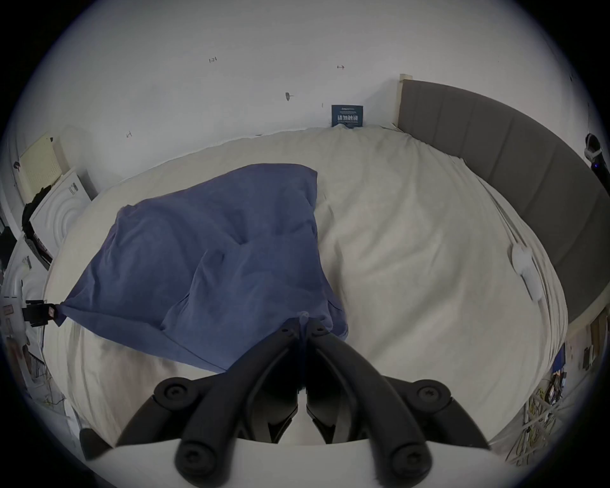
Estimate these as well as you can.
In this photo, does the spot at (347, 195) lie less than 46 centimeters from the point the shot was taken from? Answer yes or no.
Yes.
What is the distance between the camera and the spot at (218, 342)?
Roughly 15.3 centimeters.
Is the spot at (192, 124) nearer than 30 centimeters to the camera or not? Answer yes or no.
No.
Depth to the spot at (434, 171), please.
Roughly 39.4 centimeters.
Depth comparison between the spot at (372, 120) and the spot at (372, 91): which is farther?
The spot at (372, 120).
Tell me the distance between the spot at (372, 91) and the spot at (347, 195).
Roughly 84.8 centimeters.
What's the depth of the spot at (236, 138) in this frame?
Roughly 78.0 centimeters.
